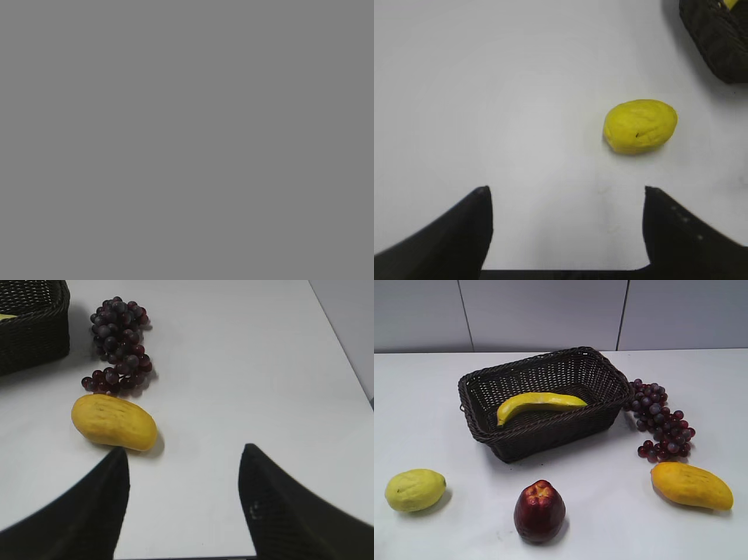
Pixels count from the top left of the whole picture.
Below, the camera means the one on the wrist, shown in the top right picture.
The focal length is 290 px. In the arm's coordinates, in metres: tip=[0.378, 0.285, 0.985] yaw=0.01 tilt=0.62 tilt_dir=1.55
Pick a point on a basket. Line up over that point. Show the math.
Basket: pixel (719, 41)
Going straight down, the gripper lands at: (559, 209)
Error right in the image ≈ 0.175 m
Error up in the image ≈ 0.184 m
Image right, in the arm's axes = (cos(yaw), sin(yaw)) = (cos(0.01), sin(0.01)) = (1.000, 0.010)
Image up, in the arm's axes = (-sin(yaw), cos(yaw)) = (-0.010, 1.000)
Move = error right · image right + error up · image up = 0.175 · (1.000, 0.010) + 0.184 · (-0.010, 1.000) = (0.173, 0.186) m
Goal = tip + move = (0.378, 0.285) + (0.173, 0.186) = (0.551, 0.471) m
Distance to move = √(0.173² + 0.186²) = 0.254 m
Lined up before the move (within 0.02 m)? 0.254 ≥ 0.02, so no
